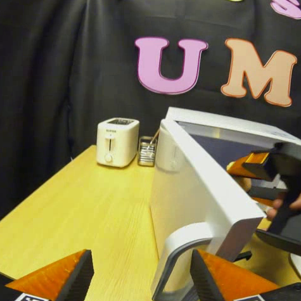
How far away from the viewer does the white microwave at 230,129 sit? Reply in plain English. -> The z-distance from the camera to the white microwave at 230,129 is 0.409 m.
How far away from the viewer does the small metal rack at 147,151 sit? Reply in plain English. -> The z-distance from the camera to the small metal rack at 147,151 is 0.730 m.
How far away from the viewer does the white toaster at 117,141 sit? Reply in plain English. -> The z-distance from the camera to the white toaster at 117,141 is 0.652 m.
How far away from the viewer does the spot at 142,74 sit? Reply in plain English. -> The z-distance from the camera to the spot at 142,74 is 0.828 m.
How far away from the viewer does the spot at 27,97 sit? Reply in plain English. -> The z-distance from the camera to the spot at 27,97 is 0.611 m.
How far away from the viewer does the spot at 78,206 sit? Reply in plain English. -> The z-distance from the camera to the spot at 78,206 is 0.439 m.
